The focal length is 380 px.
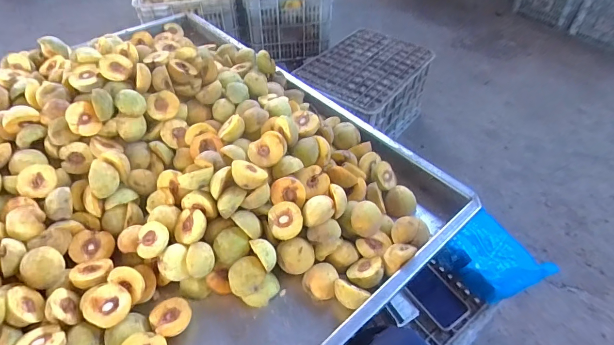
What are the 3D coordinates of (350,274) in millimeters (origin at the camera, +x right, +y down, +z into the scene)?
(71, 167, 615)

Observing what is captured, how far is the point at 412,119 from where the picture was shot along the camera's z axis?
153.7 cm

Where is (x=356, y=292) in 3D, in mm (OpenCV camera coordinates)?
(74, 182, 567)

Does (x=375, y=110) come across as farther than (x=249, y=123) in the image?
Yes

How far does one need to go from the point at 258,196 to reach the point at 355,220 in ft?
0.55

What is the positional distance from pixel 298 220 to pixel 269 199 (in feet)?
0.22

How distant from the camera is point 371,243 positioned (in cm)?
64.9

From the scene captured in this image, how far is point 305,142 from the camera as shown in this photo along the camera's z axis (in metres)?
0.72

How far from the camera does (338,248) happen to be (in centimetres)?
63.0

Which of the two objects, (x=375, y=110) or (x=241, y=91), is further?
(x=375, y=110)

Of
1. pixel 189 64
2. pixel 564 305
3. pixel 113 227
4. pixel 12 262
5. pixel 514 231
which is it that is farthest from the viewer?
pixel 514 231

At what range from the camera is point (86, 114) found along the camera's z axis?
0.70 m

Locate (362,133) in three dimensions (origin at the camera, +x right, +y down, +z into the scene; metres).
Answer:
(0.125, -0.088, 0.843)

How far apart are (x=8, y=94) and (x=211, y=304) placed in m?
0.59

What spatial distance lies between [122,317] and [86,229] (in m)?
0.18

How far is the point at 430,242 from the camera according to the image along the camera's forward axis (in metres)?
0.62

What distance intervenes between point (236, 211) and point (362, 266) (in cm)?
22.5

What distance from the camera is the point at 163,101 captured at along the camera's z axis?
0.75 metres

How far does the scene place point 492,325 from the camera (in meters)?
0.97

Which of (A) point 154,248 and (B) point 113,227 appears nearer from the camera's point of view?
(A) point 154,248

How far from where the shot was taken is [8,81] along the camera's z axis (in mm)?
807

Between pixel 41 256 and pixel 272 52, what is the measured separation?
1160 mm

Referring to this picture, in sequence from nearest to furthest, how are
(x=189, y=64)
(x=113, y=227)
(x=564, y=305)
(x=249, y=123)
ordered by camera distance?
1. (x=113, y=227)
2. (x=249, y=123)
3. (x=189, y=64)
4. (x=564, y=305)
